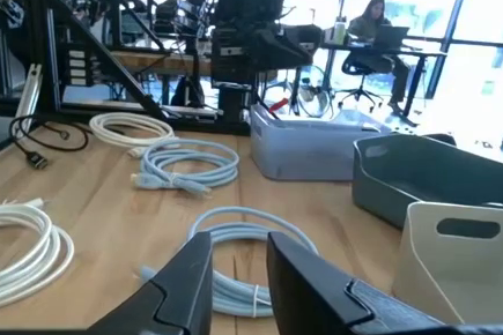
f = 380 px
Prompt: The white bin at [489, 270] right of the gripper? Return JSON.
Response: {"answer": true}

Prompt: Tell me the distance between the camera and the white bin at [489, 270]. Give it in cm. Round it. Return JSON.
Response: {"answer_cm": 35}

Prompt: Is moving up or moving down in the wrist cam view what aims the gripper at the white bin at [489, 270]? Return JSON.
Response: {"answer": "down"}

